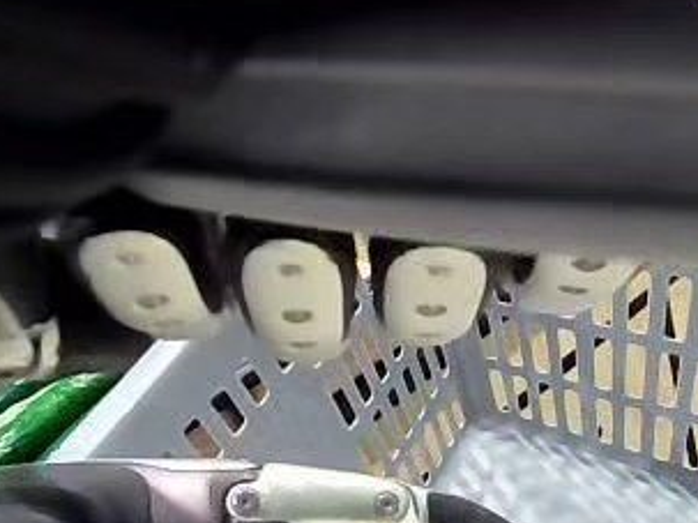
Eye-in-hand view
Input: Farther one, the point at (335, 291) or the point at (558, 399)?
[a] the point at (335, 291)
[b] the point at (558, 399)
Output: b
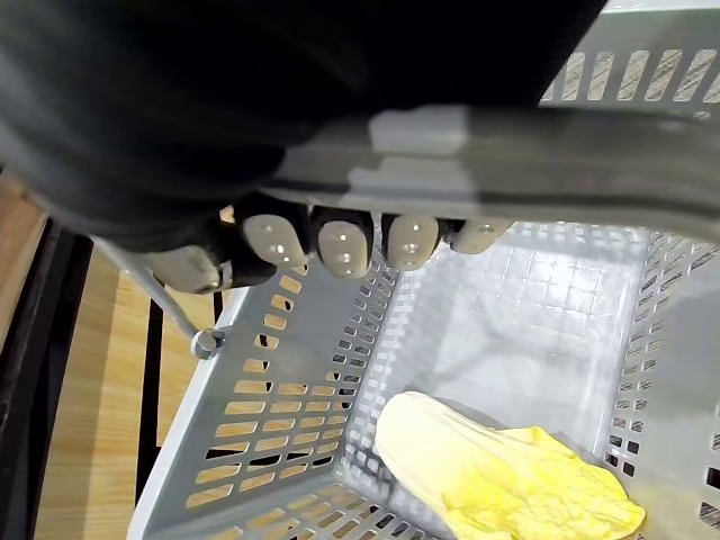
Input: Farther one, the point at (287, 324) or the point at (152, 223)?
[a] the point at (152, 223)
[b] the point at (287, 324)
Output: b
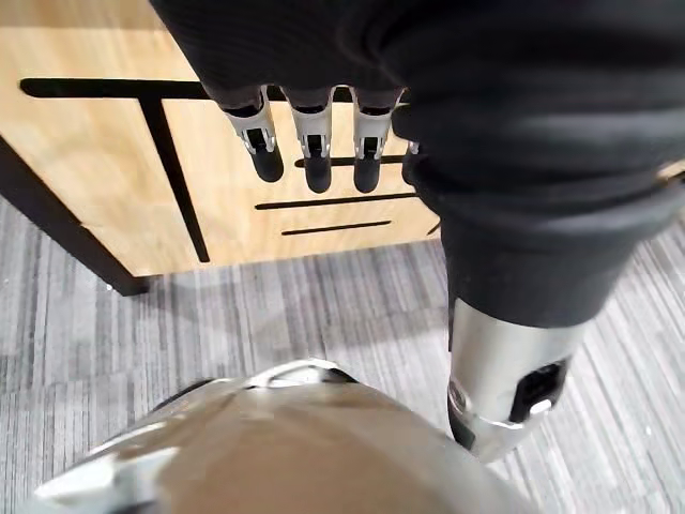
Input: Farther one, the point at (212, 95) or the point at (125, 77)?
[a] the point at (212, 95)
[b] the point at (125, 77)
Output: b
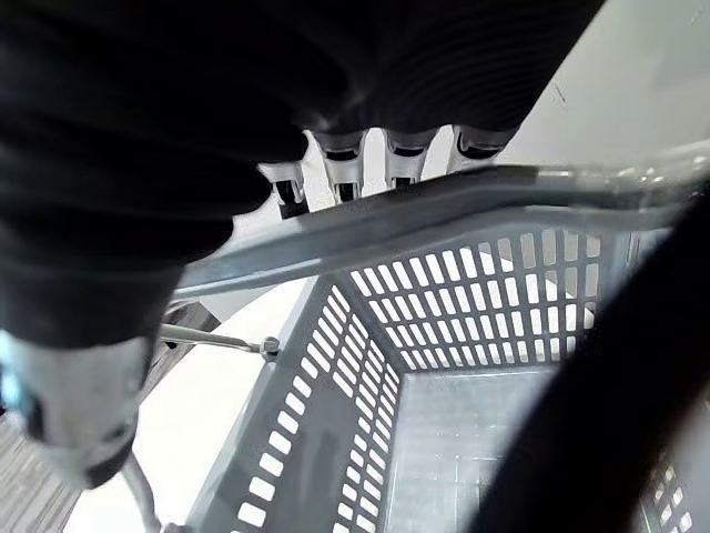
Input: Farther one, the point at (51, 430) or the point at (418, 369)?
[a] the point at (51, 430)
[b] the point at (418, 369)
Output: b
